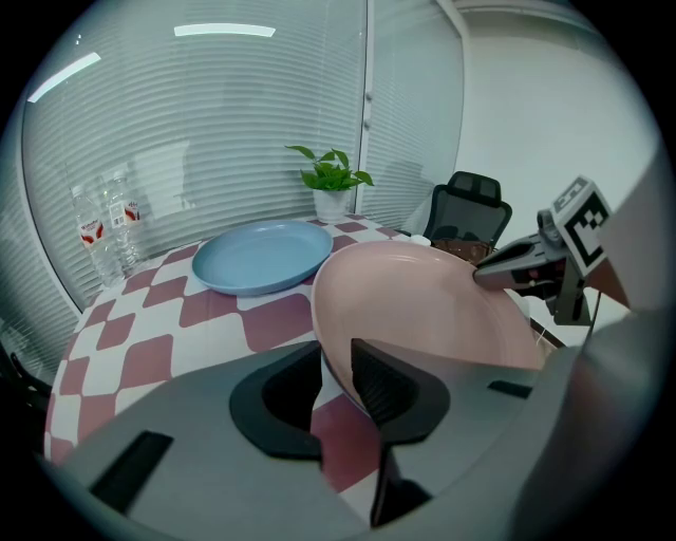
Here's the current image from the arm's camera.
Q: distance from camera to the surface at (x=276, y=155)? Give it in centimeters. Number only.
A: 38.5
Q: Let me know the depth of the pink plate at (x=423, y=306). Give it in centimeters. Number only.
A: 17.2
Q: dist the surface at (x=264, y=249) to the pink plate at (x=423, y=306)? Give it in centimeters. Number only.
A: 29.0
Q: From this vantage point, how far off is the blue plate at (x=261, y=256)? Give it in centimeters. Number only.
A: 28.3
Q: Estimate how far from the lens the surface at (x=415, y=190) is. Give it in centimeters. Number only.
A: 84.7
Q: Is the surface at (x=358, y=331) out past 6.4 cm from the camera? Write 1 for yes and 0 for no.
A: 1
